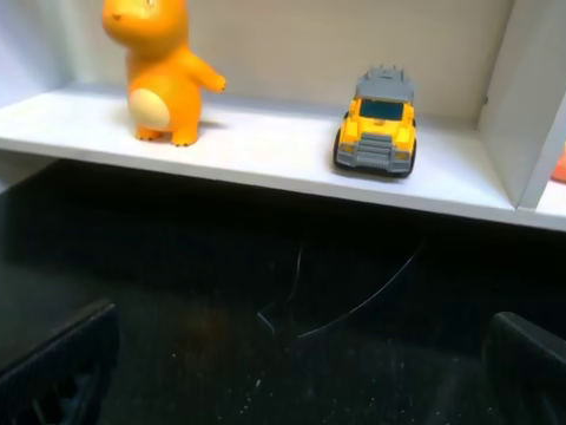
[request] Can you tell me which is farther away, point (105, 59) or the yellow toy truck at (382, 118)? Tell me briefly.
[reply] My answer is point (105, 59).
[request] Quick one: depth of point (484, 51) in m? Tell me briefly.
[reply] Estimated at 0.39 metres.
[request] When you look at this photo, can you tell me which of the two, point (295, 45) or point (136, 72), is positioned farther away from the camera that took it? Tell me briefly.
[reply] That's point (295, 45).
[request] If you measured straight from point (295, 45) to the yellow toy truck at (382, 118) with a ruler, what would you get in m? Tell me briefly.
[reply] 0.20 metres or so.
[request] Is point (85, 286) further back in the scene than point (248, 344)? (Y/N)
[reply] Y.
[request] Give me the depth of point (142, 40). Use m. Tell me briefly.
[reply] I'd estimate 0.29 metres.
